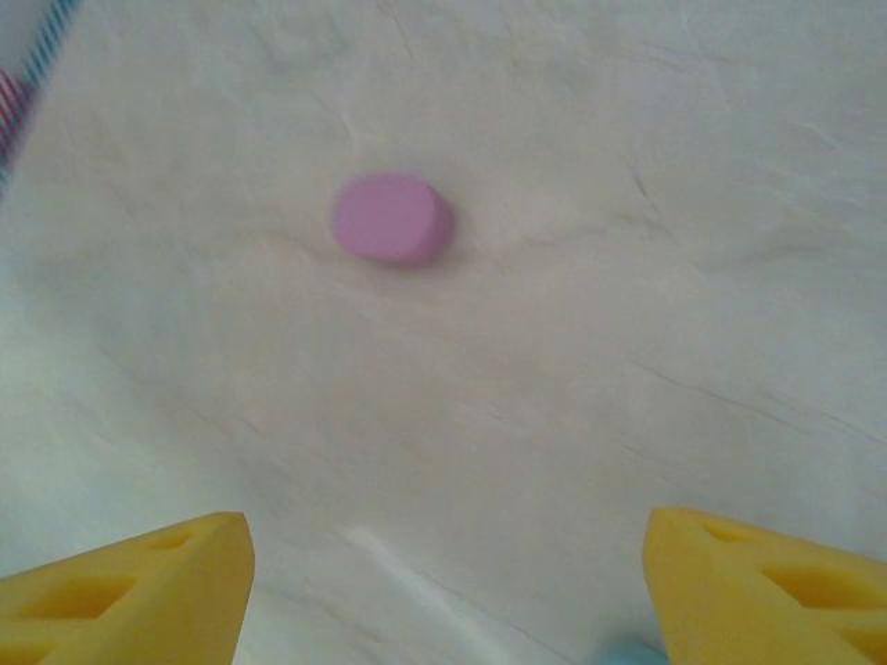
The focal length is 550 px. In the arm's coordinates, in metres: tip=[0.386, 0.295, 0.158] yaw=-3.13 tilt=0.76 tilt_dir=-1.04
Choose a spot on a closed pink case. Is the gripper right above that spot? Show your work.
Closed pink case: at (391, 220)
Where the gripper would land: (597, 478)
Gap right in the image ≈ -0.082 m
Gap up in the image ≈ 0.117 m
Image right, in the arm's axes = (cos(yaw), sin(yaw)) = (cos(-3.13), sin(-3.13)) = (-1.000, -0.012)
Image up, in the arm's axes = (-sin(yaw), cos(yaw)) = (0.012, -1.000)
Move = gap right × image right + gap up × image up = -0.082 × (-1.000, -0.012) + 0.117 × (0.012, -1.000) = (0.083, -0.116) m
New position = tip + move = (0.386, 0.295) + (0.083, -0.116) = (0.469, 0.179) m
Distance to move = √(0.083² + (-0.116)²) = 0.143 m
Lined up (within 0.02 m)? 0.143 ≥ 0.02, so no
